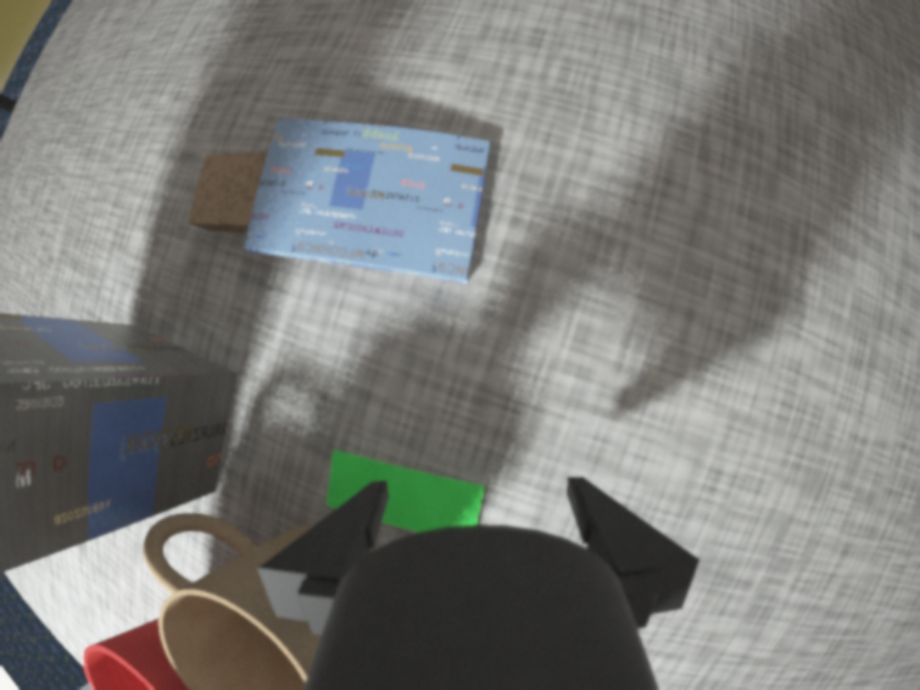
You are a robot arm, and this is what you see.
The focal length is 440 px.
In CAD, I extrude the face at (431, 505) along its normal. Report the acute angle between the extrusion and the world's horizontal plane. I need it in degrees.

90 degrees

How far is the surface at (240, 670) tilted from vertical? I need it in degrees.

2 degrees

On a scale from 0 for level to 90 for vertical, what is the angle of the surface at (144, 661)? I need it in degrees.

83 degrees

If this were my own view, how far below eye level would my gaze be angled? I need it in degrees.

81 degrees

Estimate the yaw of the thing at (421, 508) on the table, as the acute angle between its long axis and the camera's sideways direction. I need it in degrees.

10 degrees

